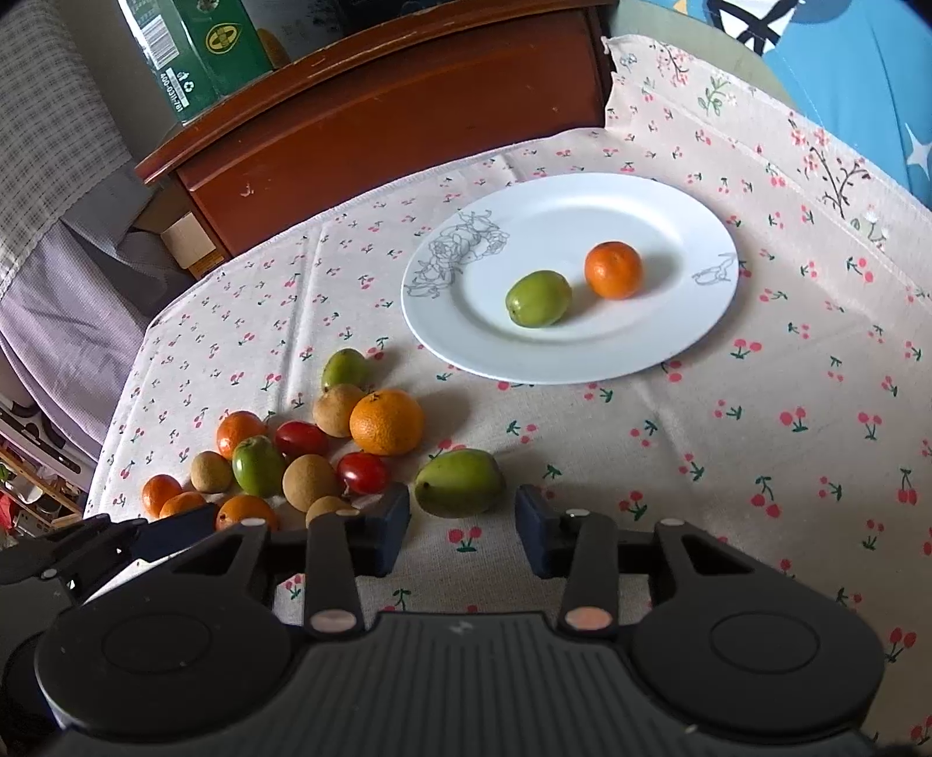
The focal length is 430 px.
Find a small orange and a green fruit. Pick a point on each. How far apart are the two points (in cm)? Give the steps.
Small orange: pixel (614, 270), depth ≈ 20.2 cm
Green fruit: pixel (538, 299), depth ≈ 20.7 cm
Offset across the image ≈ 4.2 cm
Depth offset = 20.7 - 20.2 = 0.5 cm
Straight-line distance = √(offset across the image² + depth offset²) = √(4.2² + 0.5²) = 4.2 cm
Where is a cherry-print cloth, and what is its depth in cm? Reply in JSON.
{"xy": [757, 466], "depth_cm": 14.3}
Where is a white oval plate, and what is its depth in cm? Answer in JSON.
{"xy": [641, 197], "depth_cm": 26.0}
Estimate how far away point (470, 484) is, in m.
0.160
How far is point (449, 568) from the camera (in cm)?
16.2
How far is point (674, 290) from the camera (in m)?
0.207
